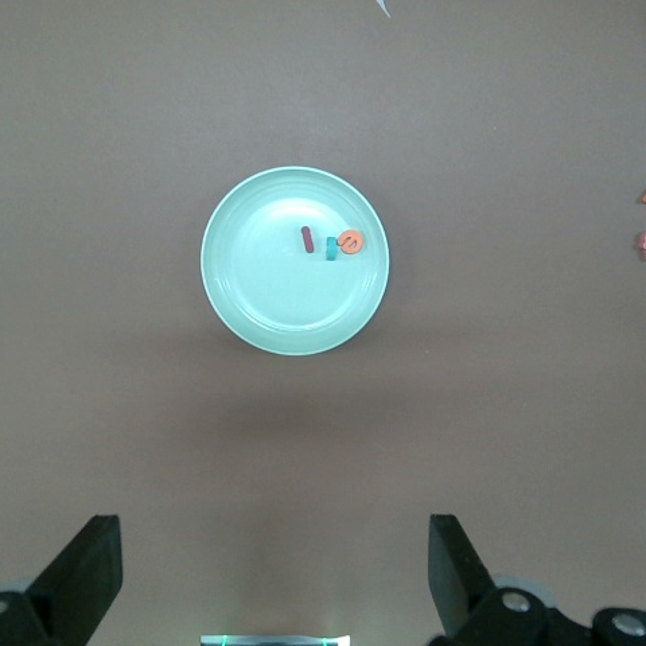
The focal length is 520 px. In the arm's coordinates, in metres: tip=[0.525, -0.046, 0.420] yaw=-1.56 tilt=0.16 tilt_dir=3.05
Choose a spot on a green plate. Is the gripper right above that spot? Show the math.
Green plate: pixel (292, 302)
Where the gripper would land: (305, 291)
Offset right in the image ≈ -0.014 m
Offset up in the image ≈ -0.012 m
Image right, in the arm's axes = (cos(yaw), sin(yaw)) = (cos(-1.56), sin(-1.56)) = (0.011, -1.000)
Image up, in the arm's axes = (-sin(yaw), cos(yaw)) = (1.000, 0.011)
Move = offset right · image right + offset up · image up = -0.014 · (0.011, -1.000) + (-0.012) · (1.000, 0.011) = (-0.012, 0.014) m
Goal = tip + move = (0.525, -0.046) + (-0.012, 0.014) = (0.513, -0.032) m
Length of the move = √((-0.012)² + 0.014²) = 0.018 m
Lined up (within 0.02 m)? 0.018 < 0.02, so yes
